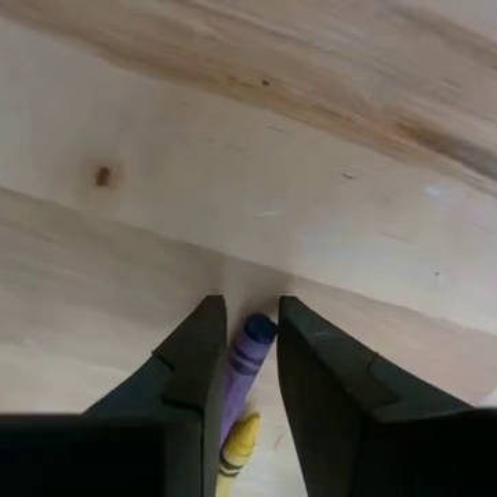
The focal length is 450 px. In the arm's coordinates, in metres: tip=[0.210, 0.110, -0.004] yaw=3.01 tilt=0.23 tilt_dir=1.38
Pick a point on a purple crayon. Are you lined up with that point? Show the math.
Purple crayon: pixel (245, 366)
Going straight down, the gripper lands at: (261, 321)
Error right in the picture ~ -0.003 m
Error up in the picture ~ -0.013 m
Picture right, in the arm's axes = (cos(yaw), sin(yaw)) = (cos(3.01), sin(3.01)) = (-0.991, 0.131)
Picture up, in the arm's axes = (-sin(yaw), cos(yaw)) = (-0.131, -0.991)
Move = error right * picture right + error up * picture up = -0.003 * (-0.991, 0.131) + (-0.013) * (-0.131, -0.991) = (0.005, 0.012) m
New position = tip + move = (0.210, 0.110) + (0.005, 0.012) = (0.215, 0.122) m
Length of the move = sqrt(0.005**2 + 0.012**2) = 0.013 m
Lined up (within 0.02 m)? 0.013 < 0.02, so yes
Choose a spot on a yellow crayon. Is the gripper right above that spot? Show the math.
Yellow crayon: pixel (238, 442)
Going straight down, the gripper lands at: (261, 321)
Error right in the picture ~ -0.004 m
Error up in the picture ~ -0.044 m
Picture right, in the arm's axes = (cos(yaw), sin(yaw)) = (cos(3.01), sin(3.01)) = (-0.991, 0.131)
Picture up, in the arm's axes = (-sin(yaw), cos(yaw)) = (-0.131, -0.991)
Move = error right * picture right + error up * picture up = -0.004 * (-0.991, 0.131) + (-0.044) * (-0.131, -0.991) = (0.010, 0.043) m
New position = tip + move = (0.210, 0.110) + (0.010, 0.043) = (0.220, 0.153) m
Length of the move = sqrt(0.010**2 + 0.043**2) = 0.044 m
Lined up (within 0.02 m)? 0.044 >= 0.02, so no
